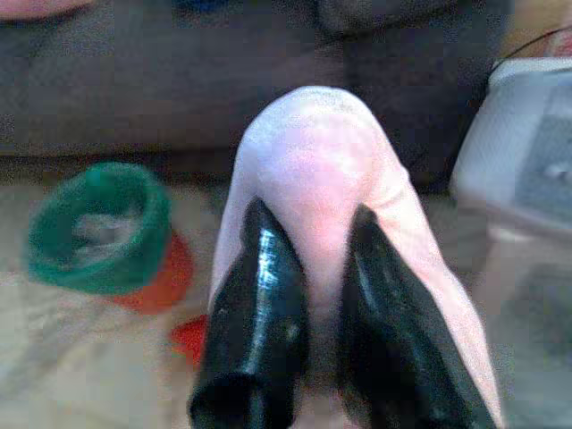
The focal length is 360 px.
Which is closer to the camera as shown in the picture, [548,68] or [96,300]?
[548,68]

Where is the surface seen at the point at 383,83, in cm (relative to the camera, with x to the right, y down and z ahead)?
(14.5, -18.5, 52.6)

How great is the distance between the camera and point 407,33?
1.519ft

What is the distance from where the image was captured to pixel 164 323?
77.7 centimetres

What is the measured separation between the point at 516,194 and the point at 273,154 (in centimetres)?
34.2

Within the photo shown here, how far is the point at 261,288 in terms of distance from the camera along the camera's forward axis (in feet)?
0.189

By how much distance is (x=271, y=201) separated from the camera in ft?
0.239

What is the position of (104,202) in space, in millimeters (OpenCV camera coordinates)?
(-374, -15, 745)

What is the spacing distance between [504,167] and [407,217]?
0.320 m

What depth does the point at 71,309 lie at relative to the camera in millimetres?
837

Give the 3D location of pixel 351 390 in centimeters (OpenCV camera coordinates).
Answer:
(1.2, 3.2, 6.4)

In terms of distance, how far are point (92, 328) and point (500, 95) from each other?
0.881 meters

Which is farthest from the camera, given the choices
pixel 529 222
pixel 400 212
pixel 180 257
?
pixel 180 257

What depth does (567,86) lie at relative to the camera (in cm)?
38.6

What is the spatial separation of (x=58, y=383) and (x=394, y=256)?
0.929 m

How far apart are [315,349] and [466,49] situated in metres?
0.517

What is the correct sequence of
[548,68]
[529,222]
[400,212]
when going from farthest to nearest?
[548,68]
[529,222]
[400,212]

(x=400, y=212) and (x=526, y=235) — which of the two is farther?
(x=526, y=235)

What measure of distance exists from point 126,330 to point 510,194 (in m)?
0.768

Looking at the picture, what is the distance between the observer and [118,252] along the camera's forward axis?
0.556m

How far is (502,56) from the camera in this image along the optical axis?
1.567 ft

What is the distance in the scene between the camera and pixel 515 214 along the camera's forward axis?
1.097 feet
